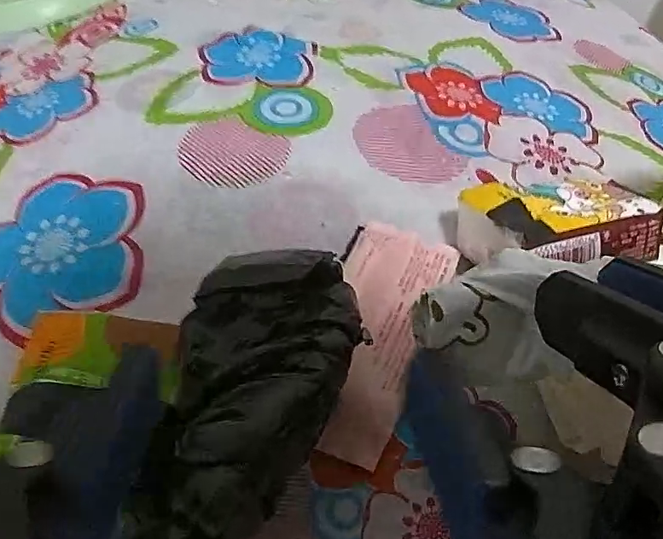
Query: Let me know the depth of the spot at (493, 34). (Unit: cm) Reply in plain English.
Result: It's about 35.2 centimeters away.
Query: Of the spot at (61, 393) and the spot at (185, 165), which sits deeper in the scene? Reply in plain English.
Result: The spot at (185, 165) sits farther back.
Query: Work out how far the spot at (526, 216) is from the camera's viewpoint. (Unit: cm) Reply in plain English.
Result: 17.3 centimeters, roughly.
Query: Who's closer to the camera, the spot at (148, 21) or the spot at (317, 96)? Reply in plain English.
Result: Closer: the spot at (317, 96)
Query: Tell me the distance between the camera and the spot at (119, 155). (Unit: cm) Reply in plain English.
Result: Roughly 23.6 centimeters from the viewpoint.
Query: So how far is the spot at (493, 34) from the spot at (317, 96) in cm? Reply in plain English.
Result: My estimate is 17.0 centimeters.
